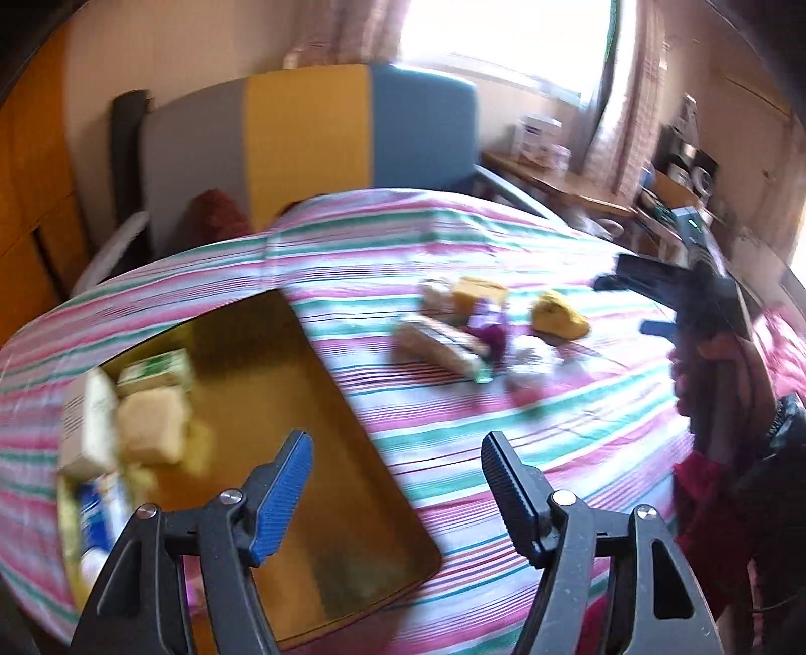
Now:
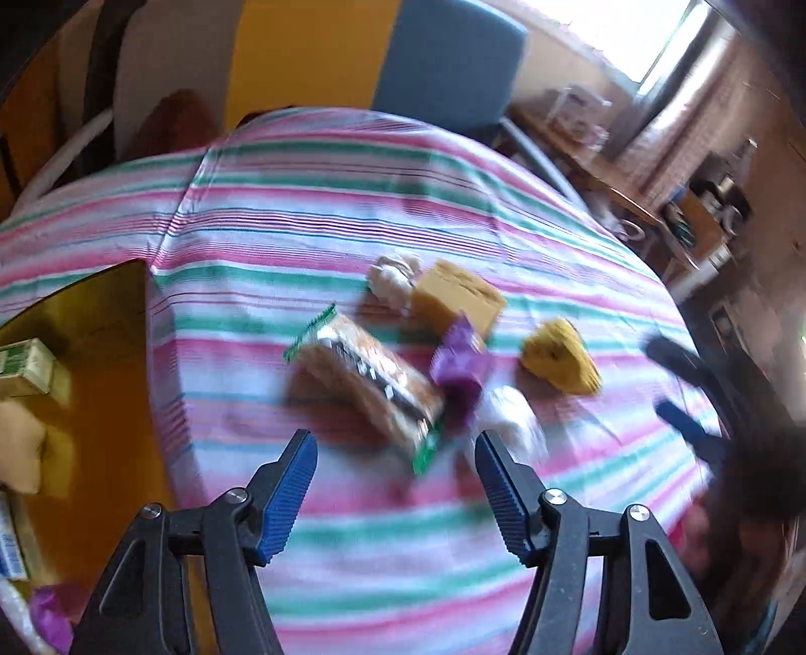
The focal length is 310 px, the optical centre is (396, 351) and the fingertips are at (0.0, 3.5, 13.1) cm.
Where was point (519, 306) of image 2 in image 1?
[520, 295]
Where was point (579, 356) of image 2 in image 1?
[566, 307]
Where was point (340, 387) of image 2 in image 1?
[423, 347]
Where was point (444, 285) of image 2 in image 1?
[468, 286]
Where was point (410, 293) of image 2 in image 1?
[449, 295]
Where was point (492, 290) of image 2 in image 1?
[500, 285]
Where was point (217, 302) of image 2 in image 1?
[325, 319]
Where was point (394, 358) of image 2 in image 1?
[451, 327]
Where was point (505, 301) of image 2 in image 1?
[510, 291]
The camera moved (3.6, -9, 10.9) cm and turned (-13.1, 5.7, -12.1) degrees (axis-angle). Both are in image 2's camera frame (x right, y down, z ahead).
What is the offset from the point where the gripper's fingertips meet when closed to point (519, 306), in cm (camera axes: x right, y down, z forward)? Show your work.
Same point in image 1: (520, 295)
Lens distortion: small
Without the rotation = (520, 295) rotated by (13.1, -5.7, 12.1) degrees = (508, 247)
Parallax in y = 247 − 306 = -59 px
Pixels from centre = 247 − 351 = -104 px
Depth = (focal length × move down − pixels from centre × move ahead) / parallax = (310 × (-9) − (-104) × 10.9) / (-59) = (-2790 − (-1133.6)) / (-59) = -1656.4 / (-59) = 28.1 cm
Right of the camera ≈ 11.9 cm
Down from the camera ≈ -4.4 cm
From the fingertips = (right, down, depth) − fingertips = (11.9, -4.4, 28.1) − (0.0, 3.5, 13.1) = (11.9, -7.9, 15.0) cm
Between the fingers? no
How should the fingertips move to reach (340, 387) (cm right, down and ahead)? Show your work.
Same point in image 1: (423, 347)
Lens distortion: small
Without the rotation = (423, 347) rotated by (13.1, -5.7, 12.1) degrees = (400, 278)
Parallax in y = 278 − 387 = -109 px
Pixels from centre = 278 − 351 = -73 px
Depth = (focal length × move down − pixels from centre × move ahead) / parallax = (310 × (-9) − (-73) × 10.9) / (-109) = (-2790 − (-795.7)) / (-109) = -1994.3 / (-109) = 18.3 cm
Right of the camera = (x − centre x) × depth / focal length = (340 − 396) × 18.3 / 310 = -3.3 cm
Down from the camera = (y − centre y) × depth / focal length = (387 − 351) × 18.3 / 310 = 2.1 cm
From the fingertips = (right, down, depth) − fingertips = (-3.3, 2.1, 18.3) − (0.0, 3.5, 13.1) = (-3.3, -1.4, 5.2) cm
Between the fingers? no
